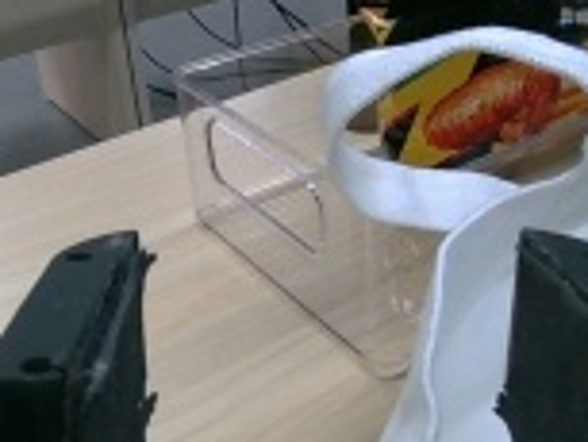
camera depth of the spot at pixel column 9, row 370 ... 7.4 centimetres
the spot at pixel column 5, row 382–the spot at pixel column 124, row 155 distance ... 41.5 centimetres
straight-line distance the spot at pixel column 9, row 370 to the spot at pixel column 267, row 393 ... 24.1 centimetres
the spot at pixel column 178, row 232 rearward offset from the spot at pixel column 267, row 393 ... 9.7 centimetres
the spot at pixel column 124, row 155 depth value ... 47.8 centimetres
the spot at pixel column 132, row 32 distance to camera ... 166.9 centimetres
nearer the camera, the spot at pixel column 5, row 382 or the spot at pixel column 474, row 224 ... the spot at pixel column 5, row 382
